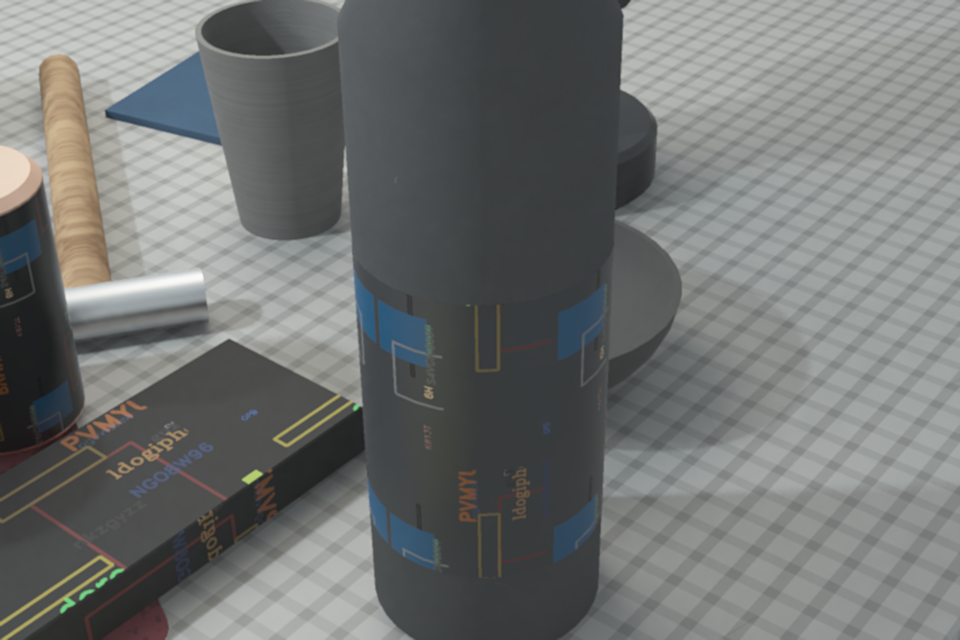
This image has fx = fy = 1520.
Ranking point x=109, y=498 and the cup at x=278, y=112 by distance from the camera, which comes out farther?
The cup at x=278, y=112.

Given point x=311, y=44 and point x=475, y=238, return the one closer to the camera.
Point x=475, y=238.

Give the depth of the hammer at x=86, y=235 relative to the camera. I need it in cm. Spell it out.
Seventy-seven centimetres.

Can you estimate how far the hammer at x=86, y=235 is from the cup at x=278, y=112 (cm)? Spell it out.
Twelve centimetres.

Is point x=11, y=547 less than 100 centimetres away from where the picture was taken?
Yes.

